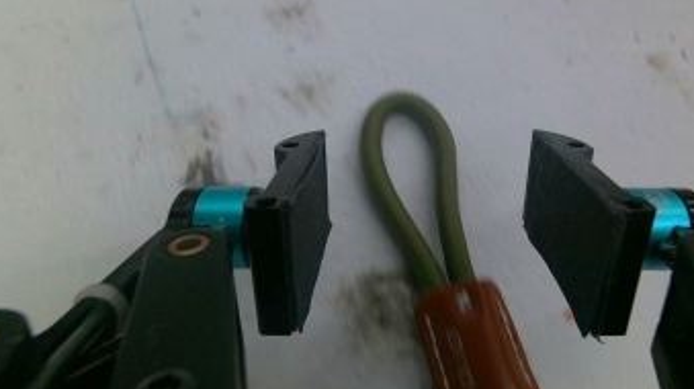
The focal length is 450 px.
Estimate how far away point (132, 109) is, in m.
0.14
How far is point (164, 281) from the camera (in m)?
0.06
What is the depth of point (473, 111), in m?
0.16
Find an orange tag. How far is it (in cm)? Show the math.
Pixel: (478, 361)
Edge pixels: (430, 362), (517, 339)
Size in pixels = √((517 − 430)² + (362 − 339)²) = 90 px
True size ≈ 2.4 cm
Depth = focal length × true size / size in pixels = 450 × 2.4 / 90 = 12.0 cm
